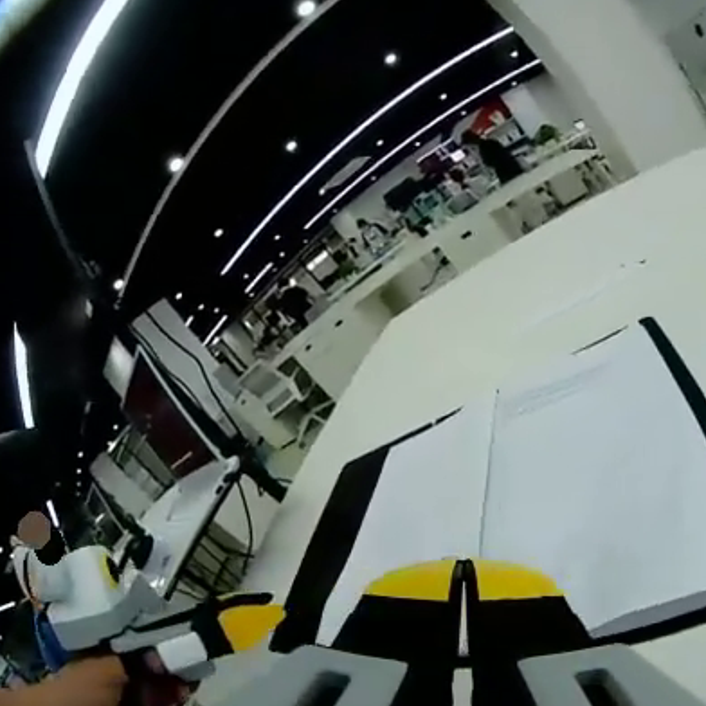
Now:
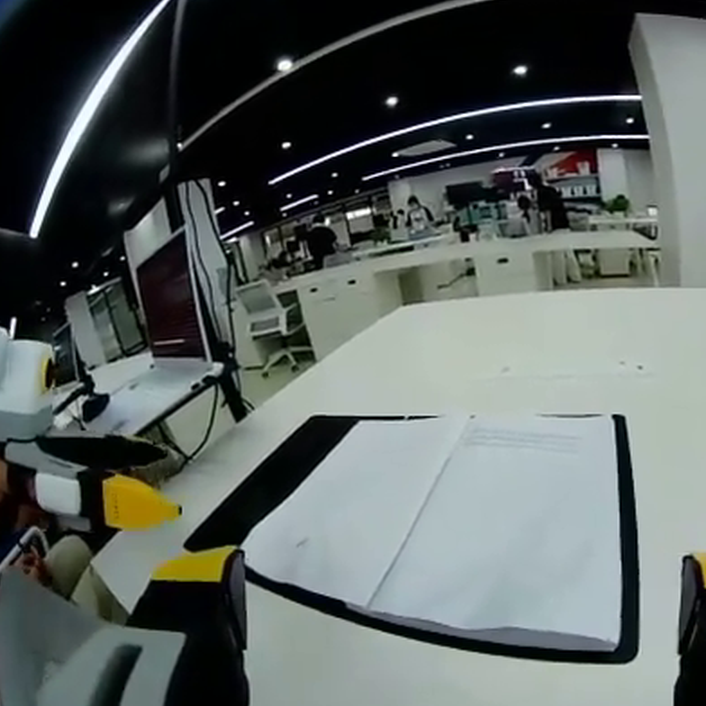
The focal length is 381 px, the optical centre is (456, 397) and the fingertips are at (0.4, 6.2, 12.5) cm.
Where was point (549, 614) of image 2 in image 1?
[677, 571]
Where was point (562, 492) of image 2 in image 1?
[626, 425]
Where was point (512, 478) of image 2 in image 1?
[566, 433]
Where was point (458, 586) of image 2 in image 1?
[560, 579]
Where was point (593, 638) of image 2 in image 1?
out of view
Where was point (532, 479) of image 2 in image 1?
[588, 426]
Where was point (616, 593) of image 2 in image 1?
out of view
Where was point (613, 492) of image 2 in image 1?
[679, 401]
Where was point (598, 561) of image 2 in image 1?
[697, 482]
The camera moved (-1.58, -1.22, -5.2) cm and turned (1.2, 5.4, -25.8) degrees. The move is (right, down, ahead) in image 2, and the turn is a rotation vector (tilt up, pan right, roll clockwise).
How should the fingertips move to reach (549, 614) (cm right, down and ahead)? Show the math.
Match in image 1: (677, 571)
Lens distortion: too large to triangulate
Depth ≈ 22.9 cm
Right of the camera ≈ 6.5 cm
Down from the camera ≈ 15.1 cm
Offset = (right, down, depth) - fingertips = (6.5, 15.1, 22.9) - (0.4, 6.2, 12.5) = (6.1, 8.9, 10.4) cm
Between the fingers? no
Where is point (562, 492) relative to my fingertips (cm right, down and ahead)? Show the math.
Match in image 1: (626, 425)
Lens distortion: small
With the camera's turn undone = (626, 425) rotated by (-1.2, -5.4, 25.8) degrees = (557, 493)
Disparity in x = 557 - 562 = -5 px, too small to triangulate
Depth ≈ 34.4 cm
Right of the camera ≈ 10.1 cm
Down from the camera ≈ 9.0 cm
Offset = (right, down, depth) - fingertips = (10.1, 9.0, 34.4) - (0.4, 6.2, 12.5) = (9.7, 2.8, 21.9) cm
Between the fingers? no
